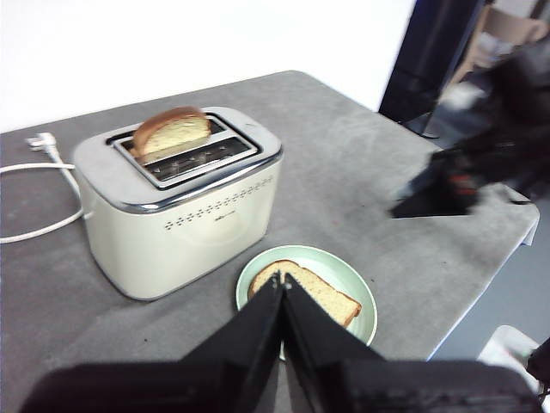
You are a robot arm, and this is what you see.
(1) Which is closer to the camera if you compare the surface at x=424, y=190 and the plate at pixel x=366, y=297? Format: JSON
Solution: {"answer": "surface at x=424, y=190"}
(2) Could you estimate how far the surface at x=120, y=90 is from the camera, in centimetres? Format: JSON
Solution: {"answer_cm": 87.6}
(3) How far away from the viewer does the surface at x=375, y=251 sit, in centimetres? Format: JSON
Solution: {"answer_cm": 67.8}
